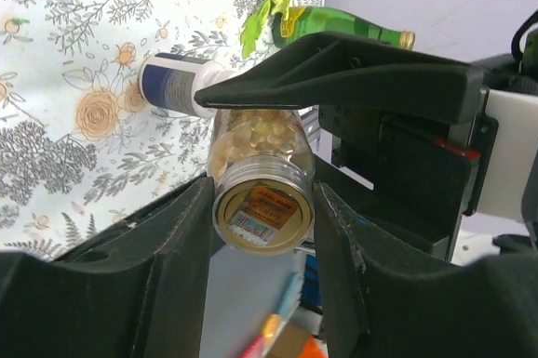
### What is the distance that the fingertips are from the bottle seen at x=306, y=20? (Unit: cm) Return JSON.
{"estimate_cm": 39.3}

### Q: lateral offset of the jar seen at x=261, y=158 from the end effector's fingertips. (Unit: cm) Return JSON. Use signs: + is right.
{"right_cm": -0.1}

### What is the depth gap between the gripper fingertips and the jar seen at x=261, y=158, along the approach direction only? (Unit: cm) Return JSON.
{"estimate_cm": 0.5}

